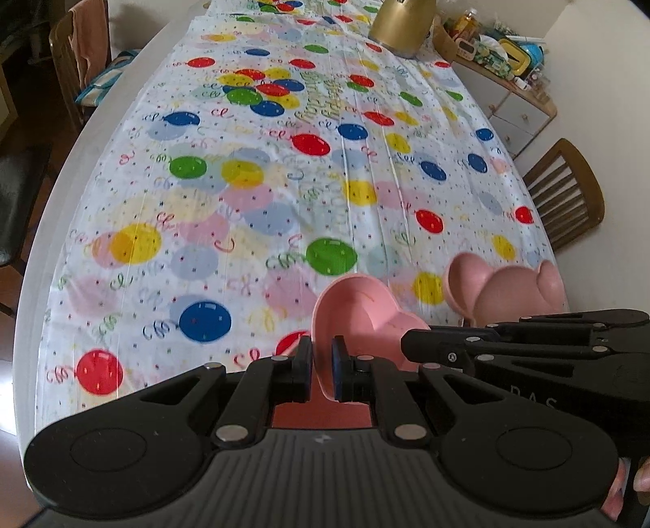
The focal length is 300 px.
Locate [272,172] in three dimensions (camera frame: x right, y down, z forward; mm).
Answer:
(-57, -115, 340)

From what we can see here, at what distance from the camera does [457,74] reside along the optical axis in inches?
30.69

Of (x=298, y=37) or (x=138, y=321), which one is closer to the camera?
(x=138, y=321)

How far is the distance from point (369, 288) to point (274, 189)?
20.6cm

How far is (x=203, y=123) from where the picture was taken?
350 millimetres

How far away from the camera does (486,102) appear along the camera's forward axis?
885 mm

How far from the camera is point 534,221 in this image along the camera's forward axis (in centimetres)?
47.1

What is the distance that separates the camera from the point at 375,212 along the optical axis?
0.354 m

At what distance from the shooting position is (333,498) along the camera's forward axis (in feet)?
0.138

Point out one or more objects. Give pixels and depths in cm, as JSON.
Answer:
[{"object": "cluttered low cabinet", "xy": [507, 81], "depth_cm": 82.7}, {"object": "pink heart-shaped bowl", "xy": [361, 308], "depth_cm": 17.4}, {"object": "gold jug", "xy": [400, 24], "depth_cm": 54.6}, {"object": "balloon-print tablecloth", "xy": [284, 182], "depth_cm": 33.8}]

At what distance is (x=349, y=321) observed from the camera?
0.170 metres

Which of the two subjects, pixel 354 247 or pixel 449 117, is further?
pixel 449 117

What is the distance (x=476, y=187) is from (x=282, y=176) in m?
0.328

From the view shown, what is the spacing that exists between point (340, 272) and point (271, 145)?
0.616 ft

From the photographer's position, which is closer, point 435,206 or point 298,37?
point 435,206

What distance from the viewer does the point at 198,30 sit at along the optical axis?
464mm

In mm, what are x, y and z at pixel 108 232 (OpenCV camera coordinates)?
(-219, -39, 256)

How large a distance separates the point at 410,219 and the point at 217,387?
1.105ft
